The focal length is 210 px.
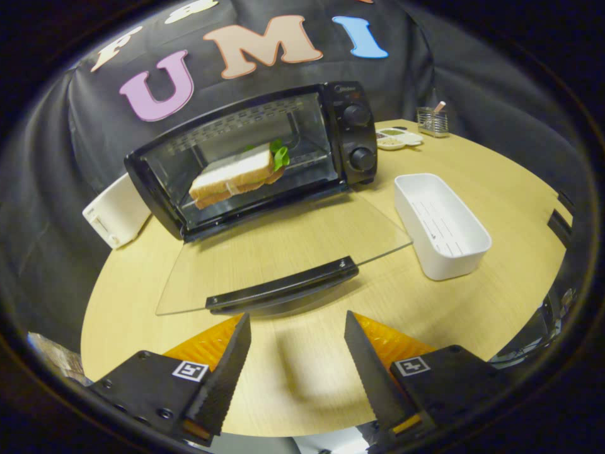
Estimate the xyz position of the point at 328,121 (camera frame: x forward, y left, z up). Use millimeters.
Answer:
(239, -34, 161)

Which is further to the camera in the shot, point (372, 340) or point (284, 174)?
point (284, 174)

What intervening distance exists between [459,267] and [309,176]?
256 millimetres

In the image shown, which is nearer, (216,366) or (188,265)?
(216,366)

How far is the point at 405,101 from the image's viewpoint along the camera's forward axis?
0.63 metres

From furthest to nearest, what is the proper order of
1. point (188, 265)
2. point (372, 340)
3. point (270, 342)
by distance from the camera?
1. point (188, 265)
2. point (270, 342)
3. point (372, 340)

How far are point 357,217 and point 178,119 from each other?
0.71 m

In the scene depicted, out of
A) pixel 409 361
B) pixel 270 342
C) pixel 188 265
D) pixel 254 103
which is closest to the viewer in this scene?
pixel 409 361

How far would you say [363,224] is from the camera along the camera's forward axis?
26.6 cm

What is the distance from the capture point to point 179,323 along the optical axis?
21.0 centimetres

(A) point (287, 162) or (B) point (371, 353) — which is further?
(A) point (287, 162)

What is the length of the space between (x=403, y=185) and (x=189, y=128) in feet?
0.96

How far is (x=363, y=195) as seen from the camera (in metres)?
0.32

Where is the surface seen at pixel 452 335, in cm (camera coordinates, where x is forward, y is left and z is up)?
(12.8, -14.2, -11.3)

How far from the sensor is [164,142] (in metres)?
0.20

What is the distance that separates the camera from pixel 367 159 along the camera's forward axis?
10.81 inches

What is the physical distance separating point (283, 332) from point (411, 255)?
0.17 metres

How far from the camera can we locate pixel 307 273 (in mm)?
161

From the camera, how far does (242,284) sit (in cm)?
23.8

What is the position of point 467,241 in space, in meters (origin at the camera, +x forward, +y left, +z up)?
(0.178, -0.186, -0.016)

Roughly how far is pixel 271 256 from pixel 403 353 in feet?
0.69

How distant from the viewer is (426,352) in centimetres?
7.2

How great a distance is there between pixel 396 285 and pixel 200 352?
0.19m
